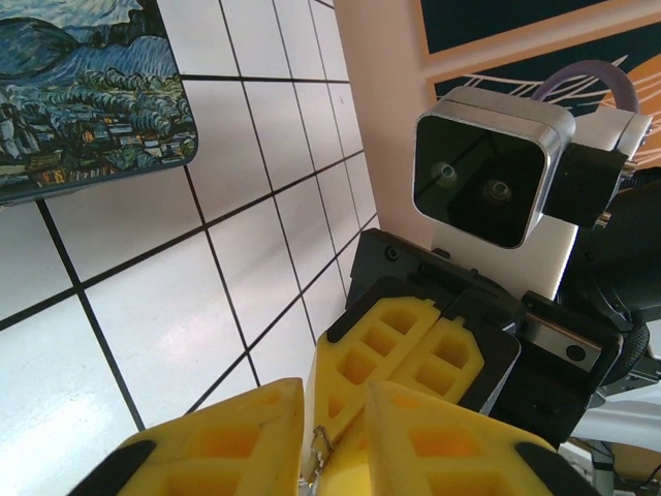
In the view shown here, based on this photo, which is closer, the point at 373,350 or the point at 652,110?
the point at 373,350

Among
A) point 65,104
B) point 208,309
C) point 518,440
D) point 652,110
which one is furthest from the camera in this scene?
point 652,110

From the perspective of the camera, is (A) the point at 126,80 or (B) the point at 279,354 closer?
(A) the point at 126,80

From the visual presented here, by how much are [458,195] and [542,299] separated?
5.8 cm

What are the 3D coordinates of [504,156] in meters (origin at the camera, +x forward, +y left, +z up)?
(0.119, -0.051, 0.027)

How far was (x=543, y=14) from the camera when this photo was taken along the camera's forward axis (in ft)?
1.784

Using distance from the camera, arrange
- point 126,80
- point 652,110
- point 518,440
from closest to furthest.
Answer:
point 518,440 < point 126,80 < point 652,110

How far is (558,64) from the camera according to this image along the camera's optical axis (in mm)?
557

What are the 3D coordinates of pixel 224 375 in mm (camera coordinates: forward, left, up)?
(286, 73, -88)

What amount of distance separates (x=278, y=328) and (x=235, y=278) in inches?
2.80

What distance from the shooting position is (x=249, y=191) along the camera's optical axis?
336 mm

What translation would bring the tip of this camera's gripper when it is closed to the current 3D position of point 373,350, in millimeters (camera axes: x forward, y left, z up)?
(34, -13, 3)

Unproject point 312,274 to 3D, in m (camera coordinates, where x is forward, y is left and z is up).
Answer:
(0.425, 0.017, -0.025)

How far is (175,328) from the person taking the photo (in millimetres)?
249

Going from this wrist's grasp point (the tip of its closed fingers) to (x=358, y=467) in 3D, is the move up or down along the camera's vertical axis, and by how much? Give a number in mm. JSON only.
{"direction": "down", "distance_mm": 22}

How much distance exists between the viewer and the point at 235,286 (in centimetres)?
30.7

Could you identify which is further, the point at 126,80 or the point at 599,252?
the point at 599,252

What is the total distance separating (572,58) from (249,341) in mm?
565

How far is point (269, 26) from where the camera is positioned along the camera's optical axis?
1.295ft

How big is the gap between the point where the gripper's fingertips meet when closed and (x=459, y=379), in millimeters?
45

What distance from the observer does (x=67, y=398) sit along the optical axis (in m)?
0.186

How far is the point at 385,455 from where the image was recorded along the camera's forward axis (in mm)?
65

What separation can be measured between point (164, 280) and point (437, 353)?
17.7 centimetres

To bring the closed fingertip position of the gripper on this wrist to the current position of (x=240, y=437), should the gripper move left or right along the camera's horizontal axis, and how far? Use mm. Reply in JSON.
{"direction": "left", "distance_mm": 17}

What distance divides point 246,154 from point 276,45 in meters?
0.142

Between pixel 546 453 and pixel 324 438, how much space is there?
59 mm

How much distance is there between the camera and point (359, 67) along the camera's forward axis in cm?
62.6
